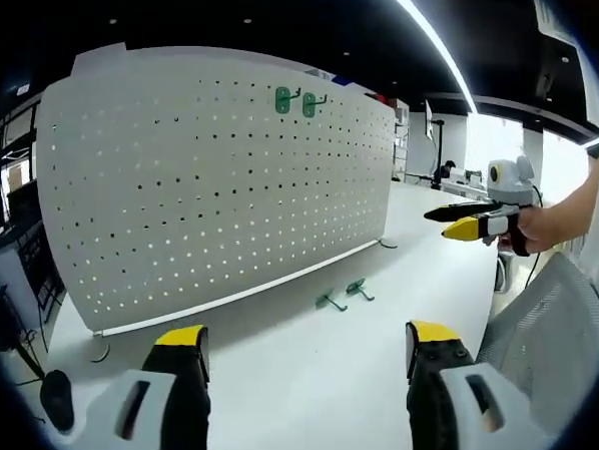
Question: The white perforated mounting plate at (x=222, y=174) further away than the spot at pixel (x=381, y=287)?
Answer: no

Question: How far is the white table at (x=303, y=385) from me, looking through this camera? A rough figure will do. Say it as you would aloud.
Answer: nineteen centimetres

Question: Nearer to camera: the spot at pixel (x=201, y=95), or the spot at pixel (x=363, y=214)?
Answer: the spot at pixel (x=201, y=95)

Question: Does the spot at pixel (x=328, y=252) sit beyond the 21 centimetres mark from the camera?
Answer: yes

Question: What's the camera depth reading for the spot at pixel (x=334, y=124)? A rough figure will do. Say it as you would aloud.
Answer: thirty-six centimetres

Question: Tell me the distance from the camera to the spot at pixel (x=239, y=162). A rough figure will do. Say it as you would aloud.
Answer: twenty-eight centimetres

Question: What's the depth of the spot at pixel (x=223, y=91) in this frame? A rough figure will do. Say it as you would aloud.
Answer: twenty-three centimetres

